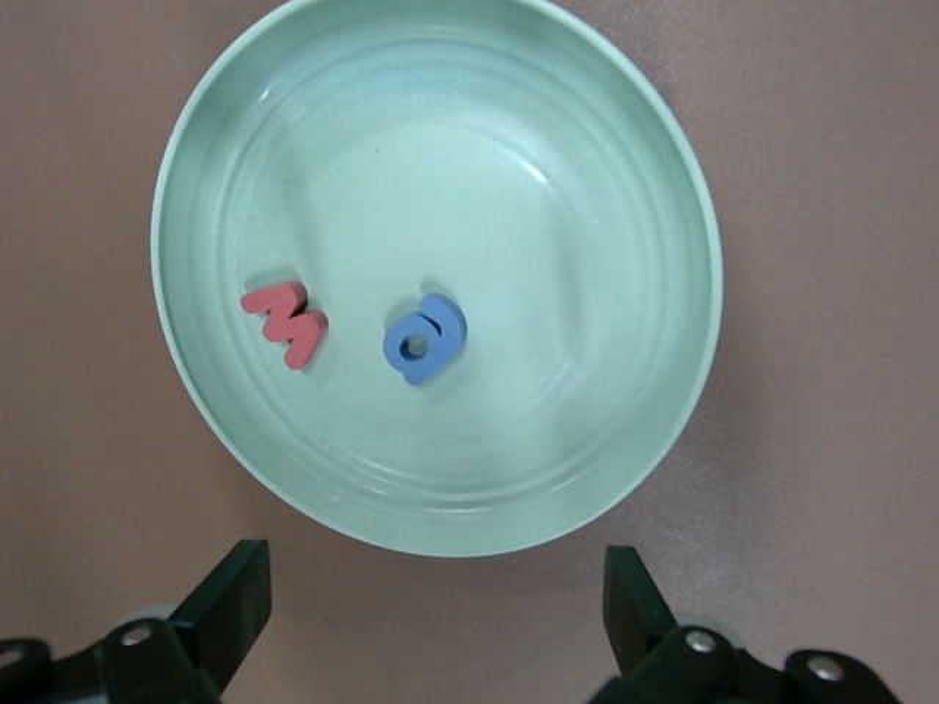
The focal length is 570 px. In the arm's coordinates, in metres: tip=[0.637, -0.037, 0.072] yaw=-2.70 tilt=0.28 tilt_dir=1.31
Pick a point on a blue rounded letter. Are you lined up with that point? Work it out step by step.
Blue rounded letter: at (423, 338)
Going straight down, the gripper lands at: (479, 461)
Gap right in the picture ~ -0.021 m
Gap up in the picture ~ 0.051 m
Picture right, in the arm's axes = (cos(yaw), sin(yaw)) = (cos(-2.70), sin(-2.70)) = (-0.904, -0.427)
Picture up, in the arm's axes = (-sin(yaw), cos(yaw)) = (0.427, -0.904)
Move = gap right * picture right + gap up * picture up = -0.021 * (-0.904, -0.427) + 0.051 * (0.427, -0.904) = (0.041, -0.037) m
New position = tip + move = (0.637, -0.037) + (0.041, -0.037) = (0.678, -0.074) m
Length of the move = sqrt(0.041**2 + (-0.037)**2) = 0.055 m
Lined up (within 0.02 m)? 0.055 >= 0.02, so no
